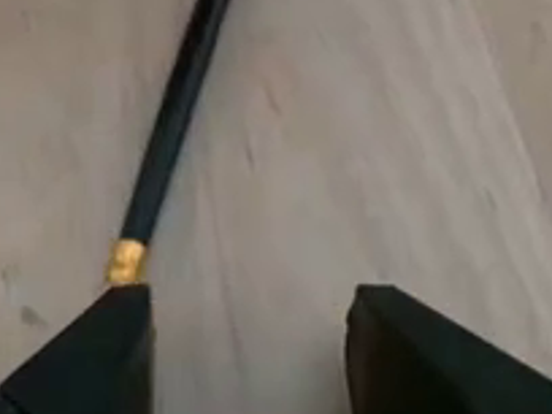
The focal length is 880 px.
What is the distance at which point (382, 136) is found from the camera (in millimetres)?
130

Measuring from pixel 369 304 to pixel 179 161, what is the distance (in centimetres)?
3.7

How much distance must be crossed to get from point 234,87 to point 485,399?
2.65 inches

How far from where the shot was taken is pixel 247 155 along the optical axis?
0.125 meters

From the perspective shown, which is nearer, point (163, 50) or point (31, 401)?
point (31, 401)

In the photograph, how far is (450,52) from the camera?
0.140 metres

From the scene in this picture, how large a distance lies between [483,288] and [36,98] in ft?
0.221

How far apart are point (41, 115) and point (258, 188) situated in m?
0.033

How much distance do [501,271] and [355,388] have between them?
32mm

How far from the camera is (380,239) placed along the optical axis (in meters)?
0.122

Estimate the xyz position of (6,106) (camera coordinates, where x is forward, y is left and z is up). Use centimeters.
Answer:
(12.3, 3.9, 1.4)

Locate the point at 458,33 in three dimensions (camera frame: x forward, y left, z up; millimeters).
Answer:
(142, -28, 27)

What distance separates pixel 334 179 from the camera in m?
0.126

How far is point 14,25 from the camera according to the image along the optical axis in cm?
12.9

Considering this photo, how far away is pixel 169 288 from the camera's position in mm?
114

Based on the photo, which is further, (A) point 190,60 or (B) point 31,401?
(A) point 190,60

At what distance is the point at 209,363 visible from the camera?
0.110 meters

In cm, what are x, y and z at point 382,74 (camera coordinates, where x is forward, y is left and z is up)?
(13.6, -1.6, 2.0)

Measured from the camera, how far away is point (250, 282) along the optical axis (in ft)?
0.381

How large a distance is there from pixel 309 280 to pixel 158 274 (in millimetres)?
20
